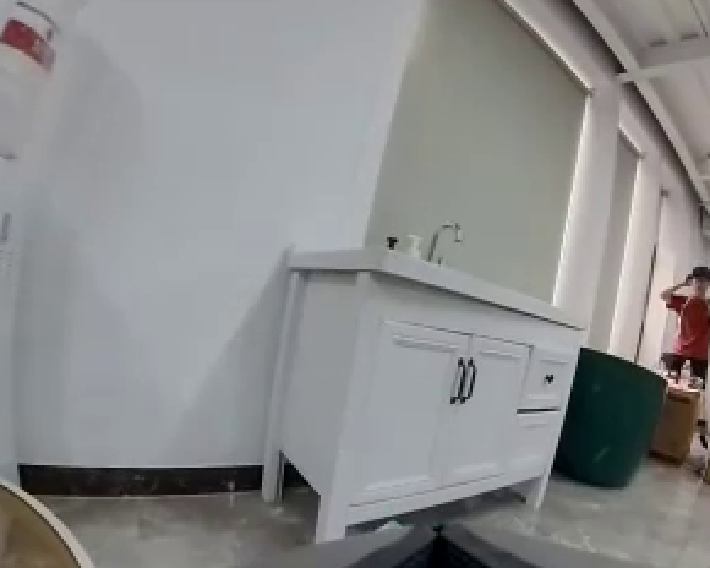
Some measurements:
[request] how far away is the surface at column 272, row 525 from the camera in this shot
A) 21 inches
B) 38 inches
C) 67 inches
[reply] B
[request] how far away is the surface at column 422, row 490 from the camera in this shot
A) 120 inches
B) 34 inches
C) 64 inches
[reply] B
[request] how far away is the surface at column 126, row 199 from the camera in this shot
A) 10 inches
B) 39 inches
C) 20 inches
[reply] B
